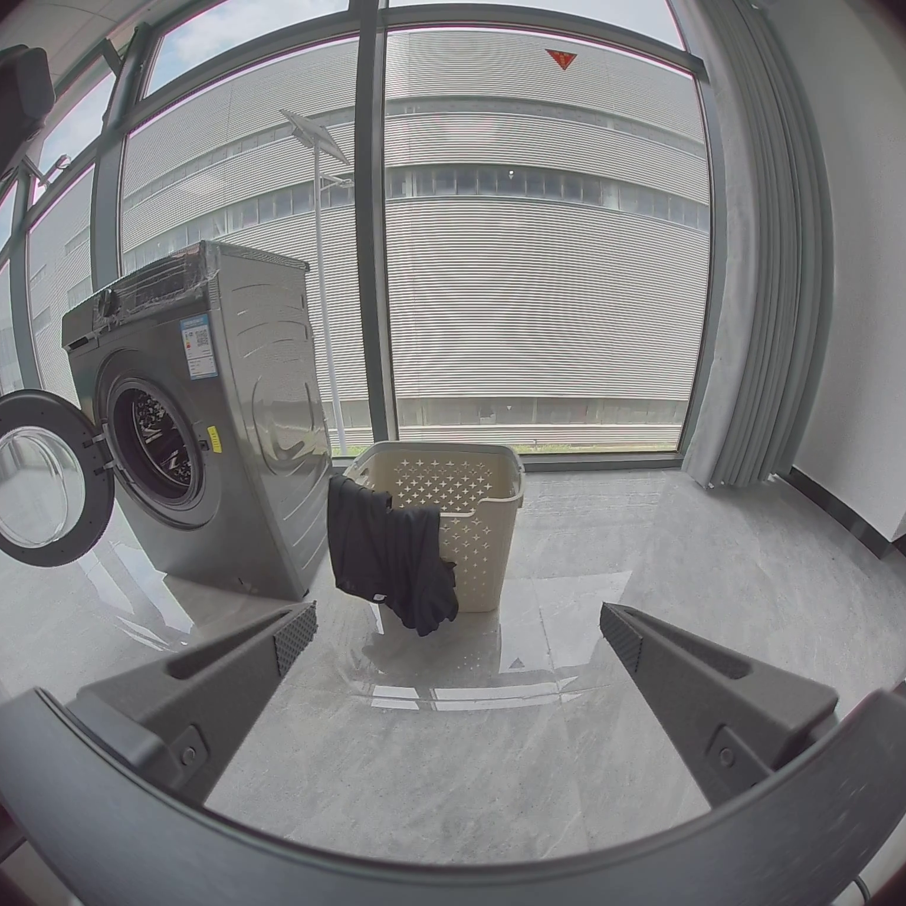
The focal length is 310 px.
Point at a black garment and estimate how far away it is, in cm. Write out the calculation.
Pixel: (391, 553)
Edges: (327, 538), (455, 579)
Span in the image = √((455 - 327)² + (579 - 538)²) = 134 px
Actual span ≈ 26.8 cm
Distance from the camera = focal length × actual span / span in the image = 310 × 26.8 / 134 = 62.0 cm
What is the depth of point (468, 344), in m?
1.190
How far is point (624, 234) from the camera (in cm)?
97.4
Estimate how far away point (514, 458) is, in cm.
70.2
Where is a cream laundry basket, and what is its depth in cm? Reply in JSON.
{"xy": [485, 473], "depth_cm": 78.5}
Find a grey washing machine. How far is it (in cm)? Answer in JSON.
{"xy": [261, 390], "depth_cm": 56.6}
